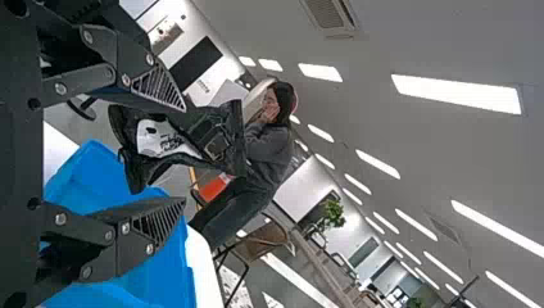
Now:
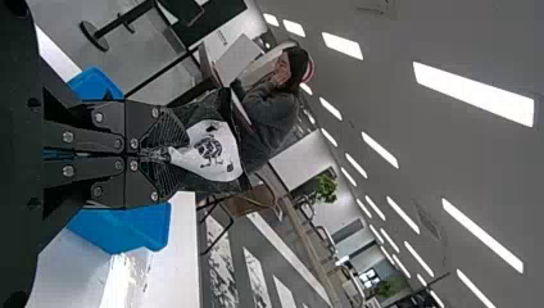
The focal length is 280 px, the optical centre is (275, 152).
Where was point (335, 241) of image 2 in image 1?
[354, 266]
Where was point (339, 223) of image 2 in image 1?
[353, 246]
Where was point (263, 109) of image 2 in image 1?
[259, 147]
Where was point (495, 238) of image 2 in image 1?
[516, 230]
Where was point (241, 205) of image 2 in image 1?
[254, 249]
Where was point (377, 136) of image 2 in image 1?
[373, 151]
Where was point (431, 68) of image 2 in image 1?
[411, 78]
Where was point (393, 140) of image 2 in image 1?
[388, 152]
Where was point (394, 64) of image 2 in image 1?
[373, 80]
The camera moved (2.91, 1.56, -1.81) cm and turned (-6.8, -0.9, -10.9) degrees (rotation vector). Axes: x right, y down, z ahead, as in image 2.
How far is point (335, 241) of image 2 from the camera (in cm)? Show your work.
Match in image 1: (354, 266)
Lens distortion: small
With the camera's turn undone = (354, 266) rotated by (6.8, 0.9, 10.9) degrees = (336, 242)
Parallax in x = 336 − 335 = 1 px, too small to triangulate
Estimated depth ≈ 741.5 cm
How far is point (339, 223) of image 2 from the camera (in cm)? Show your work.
Match in image 1: (353, 246)
Lens distortion: small
With the camera's turn undone = (353, 246) rotated by (6.8, 0.9, 10.9) degrees = (339, 224)
Parallax in y = 224 − 223 = 1 px, too small to triangulate
Estimated depth ≈ 776.5 cm
